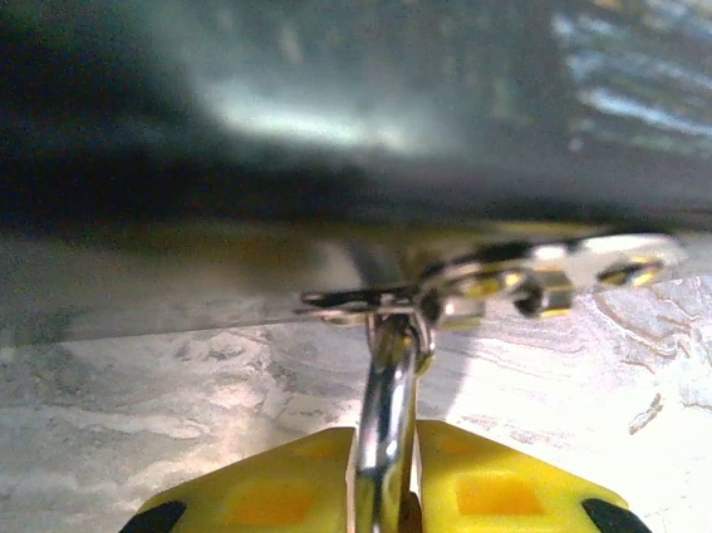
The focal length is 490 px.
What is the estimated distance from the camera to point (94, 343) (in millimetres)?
88

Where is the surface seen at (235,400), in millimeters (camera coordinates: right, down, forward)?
(-24, 27, 98)

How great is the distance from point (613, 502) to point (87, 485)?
8.1 cm

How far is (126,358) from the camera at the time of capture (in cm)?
9.0

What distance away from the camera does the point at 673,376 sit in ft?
0.568

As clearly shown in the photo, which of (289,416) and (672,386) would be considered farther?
(672,386)

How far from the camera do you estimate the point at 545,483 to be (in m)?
0.066

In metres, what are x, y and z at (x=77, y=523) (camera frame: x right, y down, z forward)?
(-0.046, 0.042, 0.082)

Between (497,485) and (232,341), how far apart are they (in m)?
0.057

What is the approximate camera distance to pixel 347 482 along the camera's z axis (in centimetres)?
7.5

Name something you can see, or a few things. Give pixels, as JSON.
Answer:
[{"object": "padlock", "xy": [387, 390]}]

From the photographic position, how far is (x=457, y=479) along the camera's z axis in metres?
0.068

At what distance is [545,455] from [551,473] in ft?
0.247

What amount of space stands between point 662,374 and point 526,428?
7.2 cm

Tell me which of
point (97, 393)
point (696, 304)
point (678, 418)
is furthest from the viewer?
point (696, 304)

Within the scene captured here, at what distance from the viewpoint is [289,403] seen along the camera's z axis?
4.06 inches

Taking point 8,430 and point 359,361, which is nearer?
point 8,430

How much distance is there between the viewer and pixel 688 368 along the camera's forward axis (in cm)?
17.9
